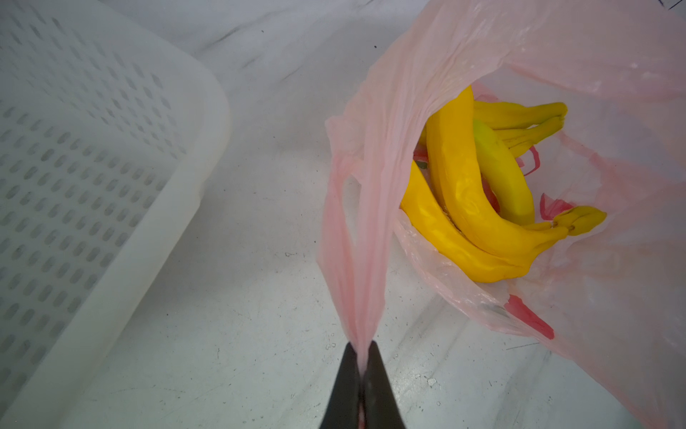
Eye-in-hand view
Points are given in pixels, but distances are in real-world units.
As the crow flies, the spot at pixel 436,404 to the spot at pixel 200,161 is 10.4 inches.
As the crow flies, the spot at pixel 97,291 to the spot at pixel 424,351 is 9.3 inches.
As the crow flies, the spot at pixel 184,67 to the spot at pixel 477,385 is 13.1 inches.
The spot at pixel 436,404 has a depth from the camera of 8.8 inches.
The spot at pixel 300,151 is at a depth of 9.5 inches.
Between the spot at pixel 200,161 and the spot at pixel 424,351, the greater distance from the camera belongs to the spot at pixel 424,351.
